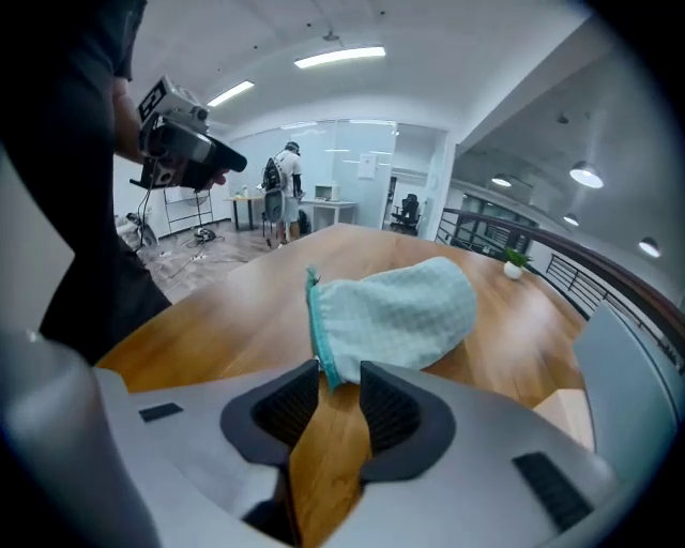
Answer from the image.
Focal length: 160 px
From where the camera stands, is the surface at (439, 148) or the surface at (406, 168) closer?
The surface at (439, 148).

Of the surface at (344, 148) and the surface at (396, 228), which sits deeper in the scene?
The surface at (396, 228).

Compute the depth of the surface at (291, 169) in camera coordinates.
About 1.80 meters.

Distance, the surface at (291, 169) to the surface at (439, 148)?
About 2.96 meters.

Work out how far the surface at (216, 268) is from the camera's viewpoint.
About 1.83 meters.

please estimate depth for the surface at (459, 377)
About 0.13 meters.

